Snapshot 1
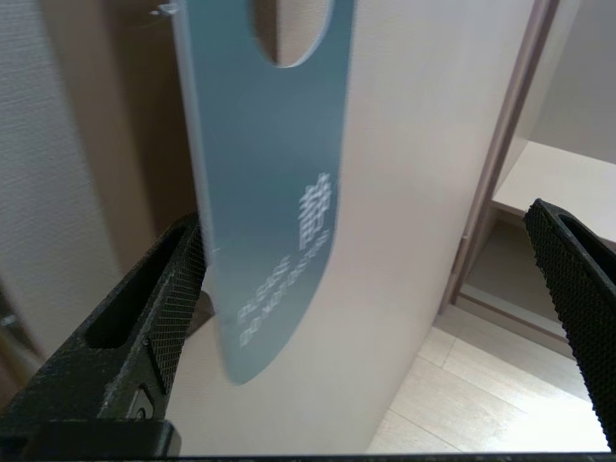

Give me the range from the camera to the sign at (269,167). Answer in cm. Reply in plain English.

It's roughly 14.5 cm from the lens.

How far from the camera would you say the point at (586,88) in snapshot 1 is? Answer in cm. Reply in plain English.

It's roughly 126.7 cm from the lens.

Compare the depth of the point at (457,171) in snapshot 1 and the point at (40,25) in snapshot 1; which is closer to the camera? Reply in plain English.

The point at (40,25) in snapshot 1, it seems.

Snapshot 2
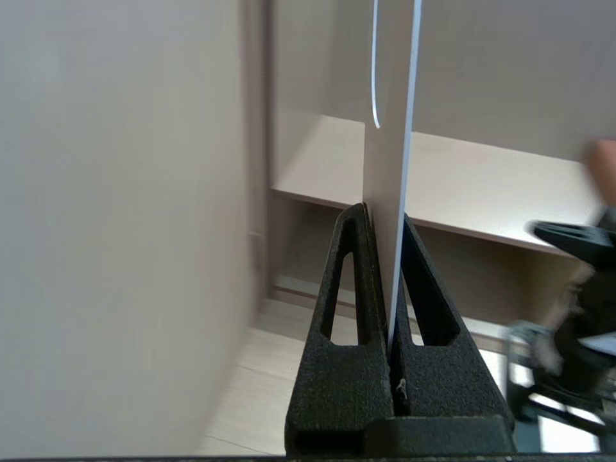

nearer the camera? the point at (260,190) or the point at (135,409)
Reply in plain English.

Closer: the point at (135,409)

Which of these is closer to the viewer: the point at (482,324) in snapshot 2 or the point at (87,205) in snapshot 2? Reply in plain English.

The point at (87,205) in snapshot 2 is closer to the camera.

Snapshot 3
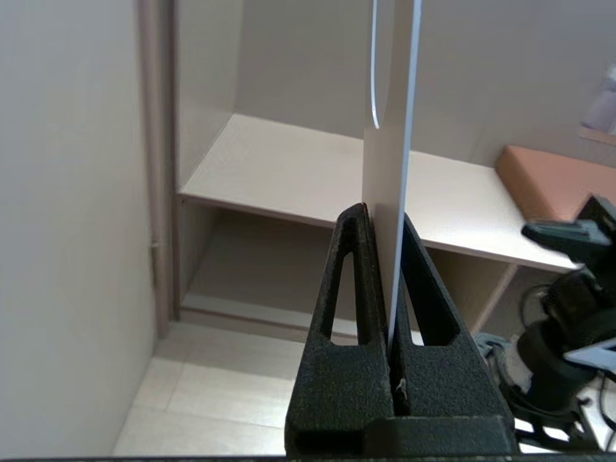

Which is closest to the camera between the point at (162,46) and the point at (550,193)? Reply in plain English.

Looks like the point at (162,46).

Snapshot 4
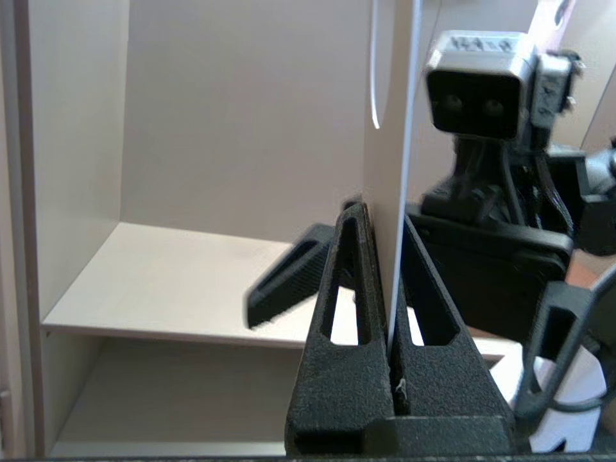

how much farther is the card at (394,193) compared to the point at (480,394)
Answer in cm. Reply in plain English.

2.5 cm farther.

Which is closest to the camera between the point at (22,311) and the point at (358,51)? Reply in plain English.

The point at (22,311), it seems.

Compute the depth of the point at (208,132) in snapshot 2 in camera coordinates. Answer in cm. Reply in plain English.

Close to 72.2 cm.

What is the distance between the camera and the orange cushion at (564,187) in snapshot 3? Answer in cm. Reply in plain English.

107.1 cm from the camera.

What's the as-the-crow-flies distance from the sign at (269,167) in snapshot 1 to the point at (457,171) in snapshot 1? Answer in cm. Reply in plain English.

I get 65.1 cm.

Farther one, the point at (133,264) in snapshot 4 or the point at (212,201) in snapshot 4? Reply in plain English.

Probably the point at (212,201) in snapshot 4.

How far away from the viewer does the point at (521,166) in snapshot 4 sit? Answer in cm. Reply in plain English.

Depth: 23.4 cm.

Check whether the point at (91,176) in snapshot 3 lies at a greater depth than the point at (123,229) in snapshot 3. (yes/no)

no

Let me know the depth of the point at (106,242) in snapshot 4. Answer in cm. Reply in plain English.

Roughly 110.0 cm from the viewpoint.

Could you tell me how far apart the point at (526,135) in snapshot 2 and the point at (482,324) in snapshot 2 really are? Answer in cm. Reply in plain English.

My estimate is 59.4 cm.

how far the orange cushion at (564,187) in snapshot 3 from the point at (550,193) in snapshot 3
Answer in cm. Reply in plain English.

Best guess: 7.7 cm.

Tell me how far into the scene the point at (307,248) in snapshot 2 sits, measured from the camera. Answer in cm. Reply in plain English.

Looks like 136.7 cm.

